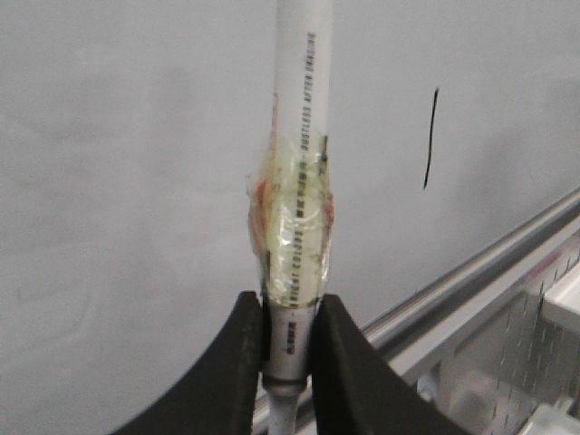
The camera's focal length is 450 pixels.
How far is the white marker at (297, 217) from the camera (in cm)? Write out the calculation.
Real size ≈ 2.2 cm
Endpoints: (248, 217), (333, 217)
Size in pixels = 333 - 248 = 85 px
Distance = focal length · real size / size in pixels = 450 · 2.2 / 85 = 11.6 cm
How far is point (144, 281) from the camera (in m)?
0.159
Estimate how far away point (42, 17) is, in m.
0.123
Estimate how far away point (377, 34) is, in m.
0.210
